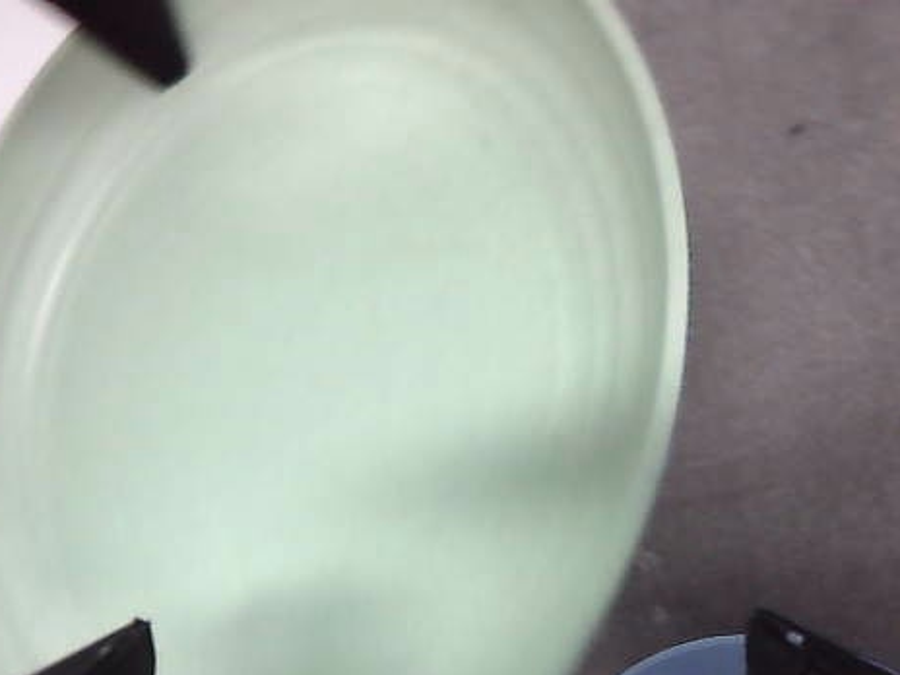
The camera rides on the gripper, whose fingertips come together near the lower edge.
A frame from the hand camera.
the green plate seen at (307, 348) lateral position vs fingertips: Left by 3.6 cm
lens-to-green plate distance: 21.8 cm
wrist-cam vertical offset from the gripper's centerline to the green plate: Up by 2.3 cm
